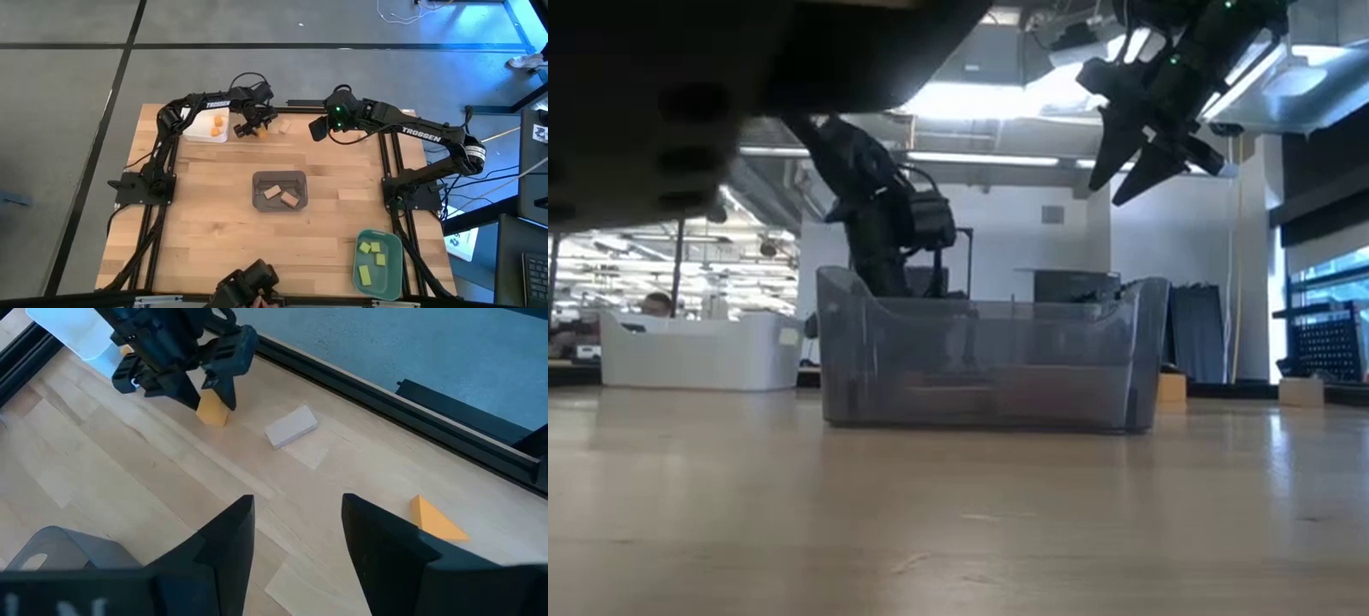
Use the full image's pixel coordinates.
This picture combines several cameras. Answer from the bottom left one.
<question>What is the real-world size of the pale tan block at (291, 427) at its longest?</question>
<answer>0.063 metres</answer>
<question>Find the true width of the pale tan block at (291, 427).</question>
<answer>0.033 metres</answer>
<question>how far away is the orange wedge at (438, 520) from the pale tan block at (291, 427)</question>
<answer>0.189 metres</answer>
